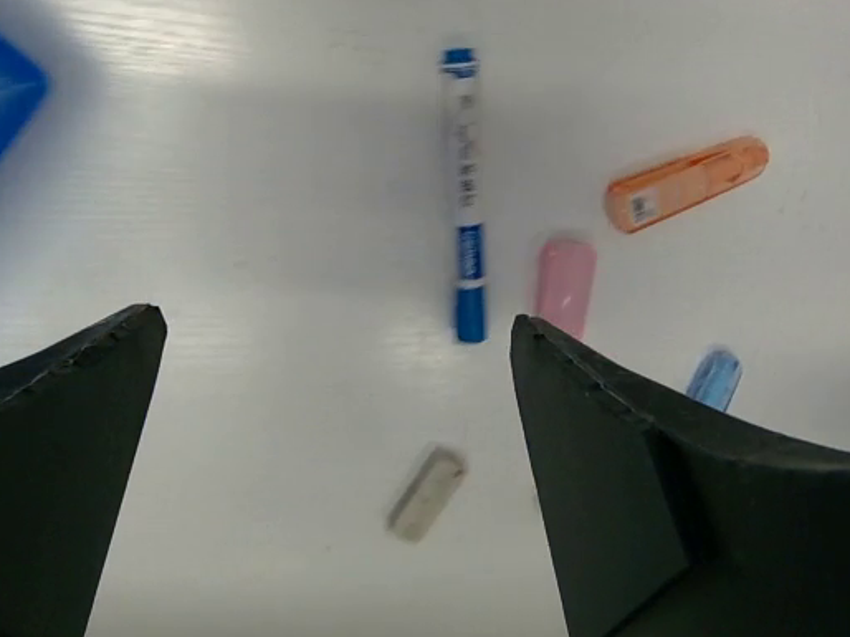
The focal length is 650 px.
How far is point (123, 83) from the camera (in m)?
0.278
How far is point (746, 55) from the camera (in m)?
0.315
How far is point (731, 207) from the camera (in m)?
0.340
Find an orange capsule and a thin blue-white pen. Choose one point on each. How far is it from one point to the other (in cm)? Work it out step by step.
Orange capsule: at (644, 197), depth ≈ 31.5 cm
Thin blue-white pen: at (460, 68), depth ≈ 28.5 cm
Gap in the image plane ≈ 10.9 cm
Depth gap = 31.5 - 28.5 = 3.0 cm
Total distance = sqrt(gap in the image plane^2 + depth gap^2) = sqrt(10.9^2 + 3.0^2) = 11.3 cm
